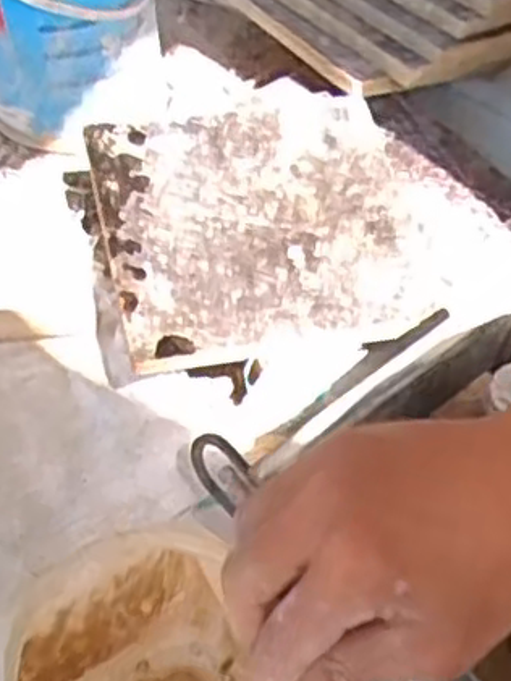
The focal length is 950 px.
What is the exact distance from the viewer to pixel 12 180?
32.64 inches

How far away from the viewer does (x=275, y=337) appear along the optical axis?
2.296 ft

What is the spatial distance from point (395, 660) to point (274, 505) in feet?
0.207

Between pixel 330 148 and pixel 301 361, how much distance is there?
209 mm

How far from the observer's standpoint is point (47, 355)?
30.08 inches

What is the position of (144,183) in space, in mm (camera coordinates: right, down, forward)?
(-87, -122, 769)

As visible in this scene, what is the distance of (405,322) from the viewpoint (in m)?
0.720

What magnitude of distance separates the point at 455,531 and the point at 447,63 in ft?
2.162

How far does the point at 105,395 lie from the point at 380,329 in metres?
0.213

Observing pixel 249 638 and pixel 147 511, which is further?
pixel 147 511

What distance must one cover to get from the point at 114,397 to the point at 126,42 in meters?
0.316

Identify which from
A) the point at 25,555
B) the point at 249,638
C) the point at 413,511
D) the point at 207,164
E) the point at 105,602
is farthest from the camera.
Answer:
the point at 207,164

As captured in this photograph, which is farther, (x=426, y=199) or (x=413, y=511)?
(x=426, y=199)

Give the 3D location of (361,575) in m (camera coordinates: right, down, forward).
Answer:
(0.031, 0.069, 0.275)

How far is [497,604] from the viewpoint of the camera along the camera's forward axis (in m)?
0.284

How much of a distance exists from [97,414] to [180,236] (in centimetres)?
15.1

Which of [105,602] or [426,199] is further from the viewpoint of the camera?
[426,199]

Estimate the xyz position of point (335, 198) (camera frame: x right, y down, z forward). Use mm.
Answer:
(65, -113, 778)

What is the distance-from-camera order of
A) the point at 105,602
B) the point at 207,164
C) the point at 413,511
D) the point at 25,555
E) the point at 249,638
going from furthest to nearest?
1. the point at 207,164
2. the point at 25,555
3. the point at 105,602
4. the point at 249,638
5. the point at 413,511

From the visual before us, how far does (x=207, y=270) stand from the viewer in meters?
0.728

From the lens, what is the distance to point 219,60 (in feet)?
3.189

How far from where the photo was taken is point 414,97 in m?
0.876

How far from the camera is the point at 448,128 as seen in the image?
2.867 ft
